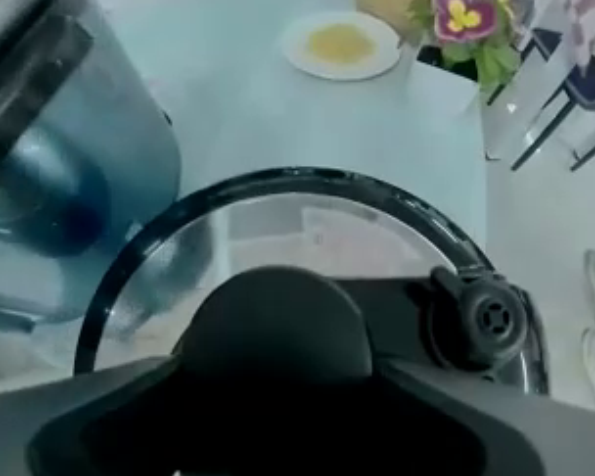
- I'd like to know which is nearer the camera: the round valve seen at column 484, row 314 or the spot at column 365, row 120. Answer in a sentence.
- Of the spot at column 365, row 120 and the round valve seen at column 484, row 314, the one nearer the lens is the round valve seen at column 484, row 314.
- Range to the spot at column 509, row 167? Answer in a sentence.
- Along the camera's viewing axis, the spot at column 509, row 167 is 103.0 centimeters out.
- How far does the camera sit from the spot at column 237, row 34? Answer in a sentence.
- Measured from the camera, the spot at column 237, row 34 is 36.2 centimeters away.
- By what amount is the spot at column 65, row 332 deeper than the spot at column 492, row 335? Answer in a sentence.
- In this image, the spot at column 65, row 332 is behind the spot at column 492, row 335 by roughly 11.7 centimeters.
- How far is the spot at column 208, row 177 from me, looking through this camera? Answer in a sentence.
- The image puts the spot at column 208, row 177 at a depth of 27.8 centimeters.
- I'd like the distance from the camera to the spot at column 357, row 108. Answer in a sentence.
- The distance from the camera to the spot at column 357, row 108 is 29.9 centimeters.
